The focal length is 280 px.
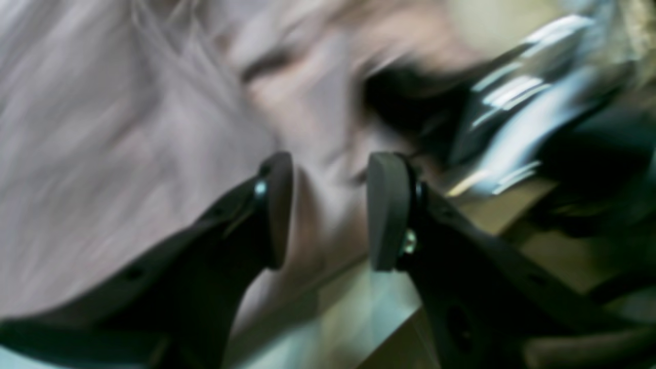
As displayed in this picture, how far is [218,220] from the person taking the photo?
80 millimetres

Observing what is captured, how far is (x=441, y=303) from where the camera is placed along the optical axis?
0.265 feet

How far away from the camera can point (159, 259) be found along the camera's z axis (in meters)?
0.062

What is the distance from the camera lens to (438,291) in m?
0.081

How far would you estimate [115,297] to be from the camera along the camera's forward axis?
0.051 m
